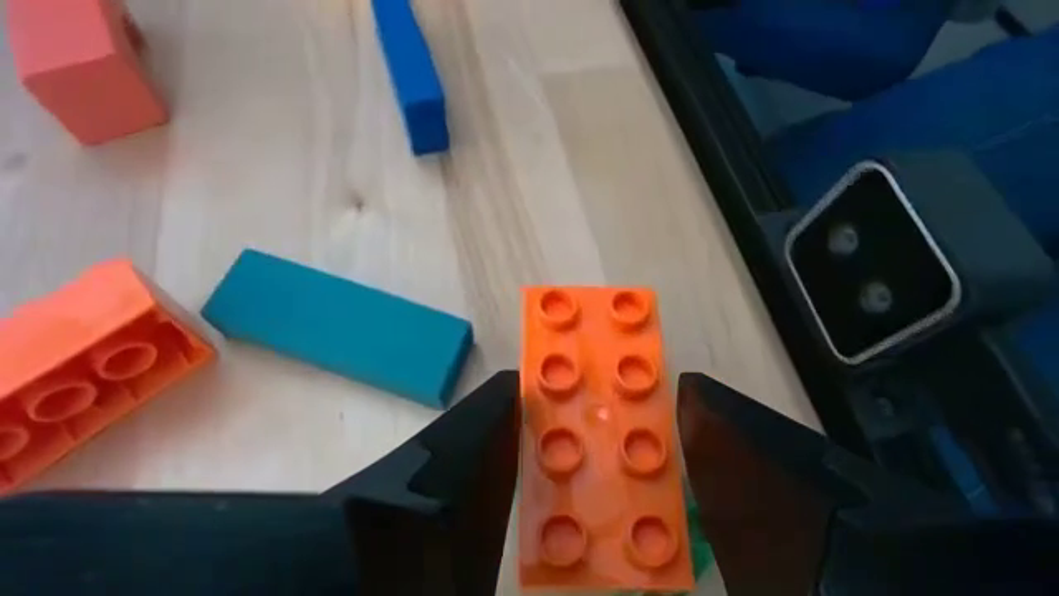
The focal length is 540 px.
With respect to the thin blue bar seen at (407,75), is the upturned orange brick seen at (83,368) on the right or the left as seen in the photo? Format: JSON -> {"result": "left"}
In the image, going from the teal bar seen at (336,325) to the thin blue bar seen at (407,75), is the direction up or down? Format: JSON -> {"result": "up"}
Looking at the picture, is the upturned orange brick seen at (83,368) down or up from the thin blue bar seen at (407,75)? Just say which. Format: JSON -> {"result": "down"}
